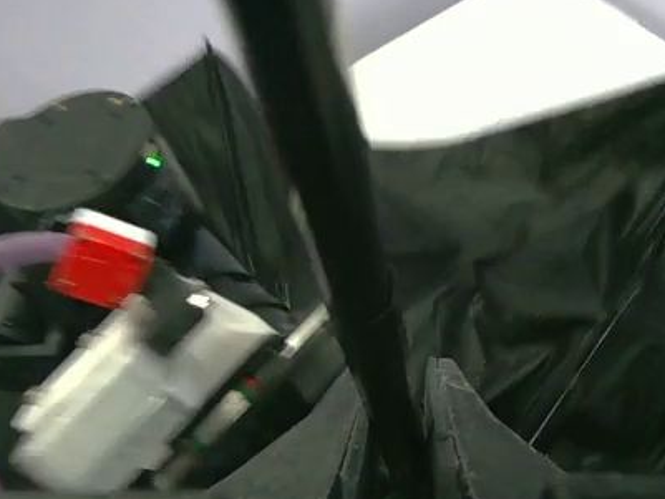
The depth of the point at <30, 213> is 240 millimeters.
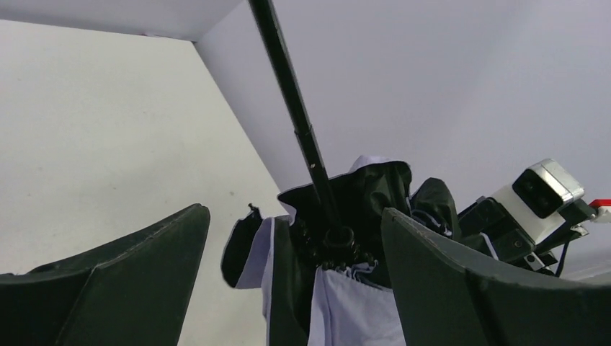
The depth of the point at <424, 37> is 688 millimeters.
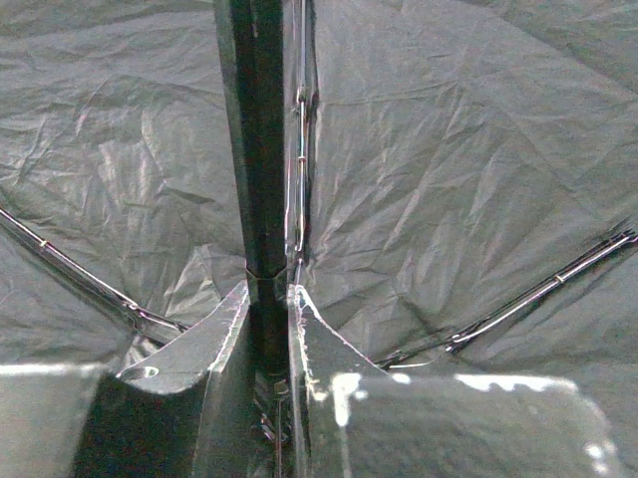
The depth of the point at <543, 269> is 300 millimeters.
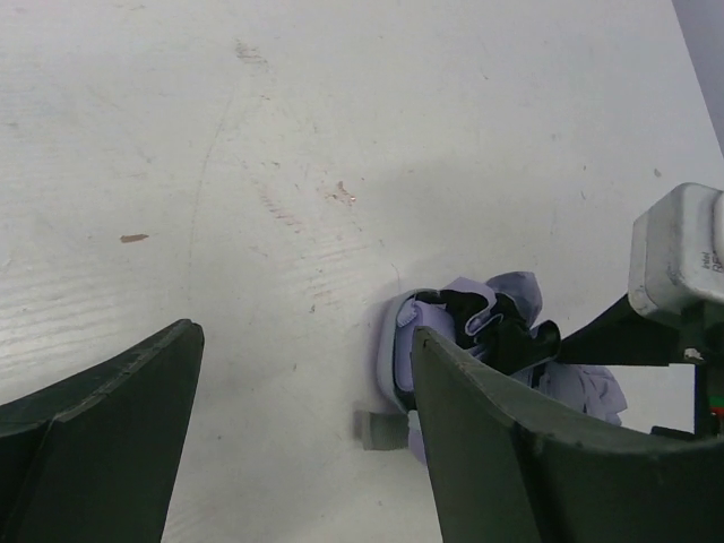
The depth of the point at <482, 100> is 395 millimeters.
